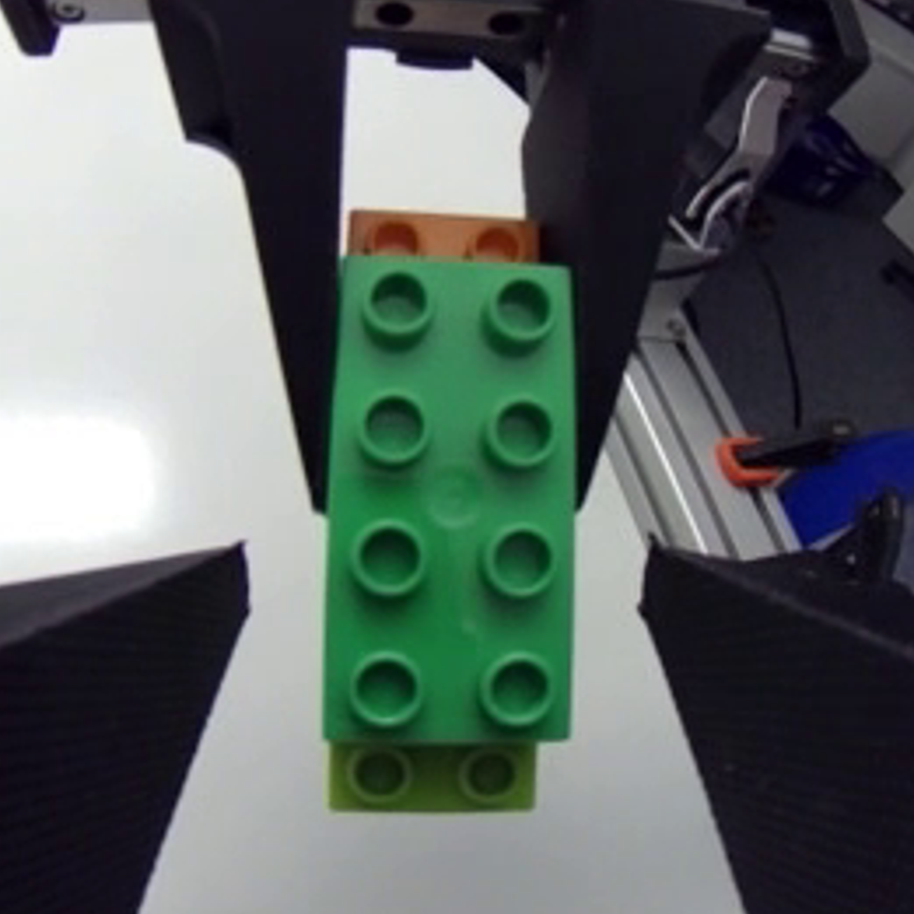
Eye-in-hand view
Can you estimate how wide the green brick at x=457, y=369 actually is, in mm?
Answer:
32 mm
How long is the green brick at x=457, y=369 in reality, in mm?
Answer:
65 mm
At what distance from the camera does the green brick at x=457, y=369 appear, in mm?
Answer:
107 mm
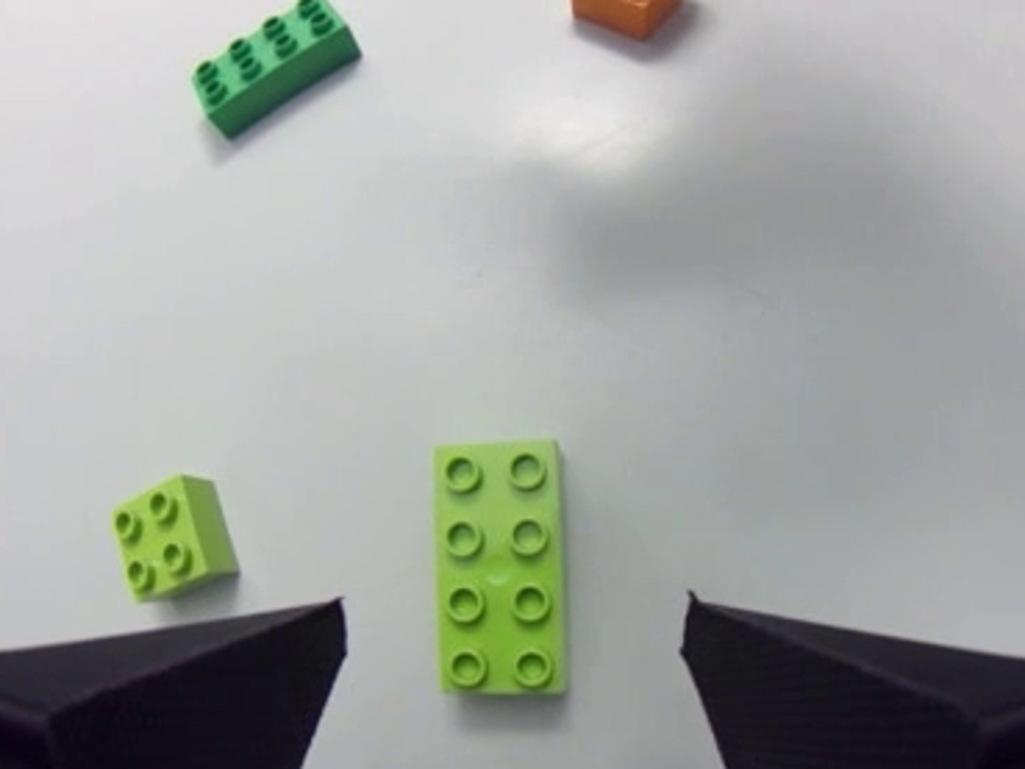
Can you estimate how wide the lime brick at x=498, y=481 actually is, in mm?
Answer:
31 mm
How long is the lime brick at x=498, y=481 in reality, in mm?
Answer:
62 mm
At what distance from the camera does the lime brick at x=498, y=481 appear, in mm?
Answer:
156 mm
